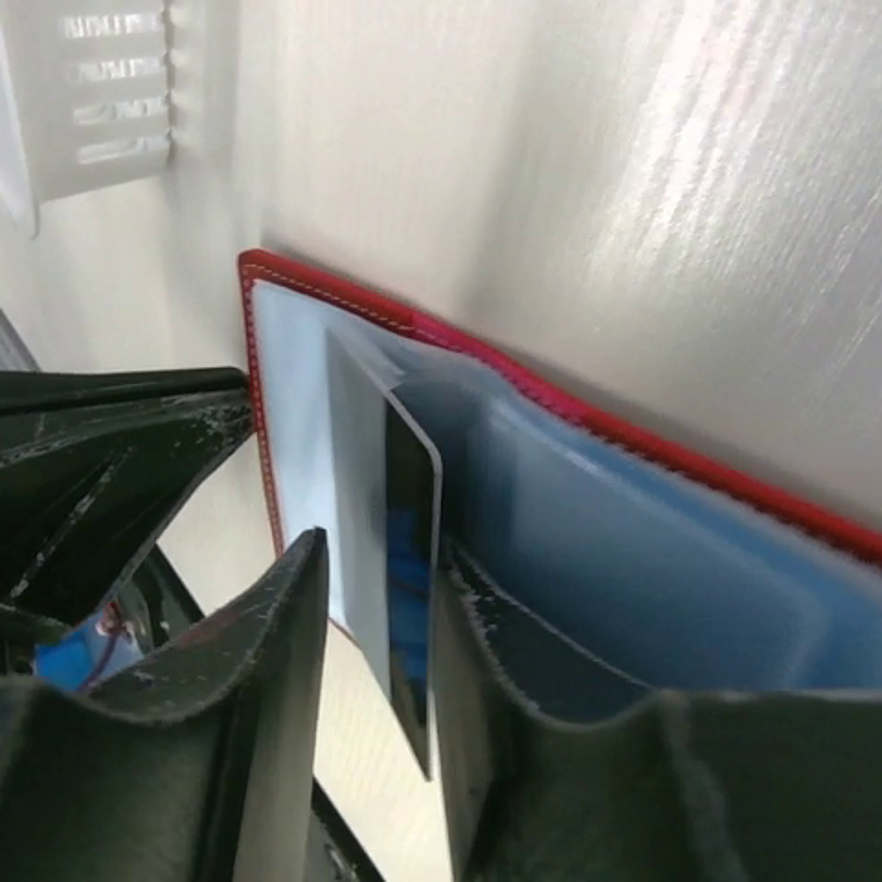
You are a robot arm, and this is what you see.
Query: Which way is the wallet, left or right of the gripper jaws? Answer in a sentence.
Result: With the gripper as reference, the wallet sits to the right.
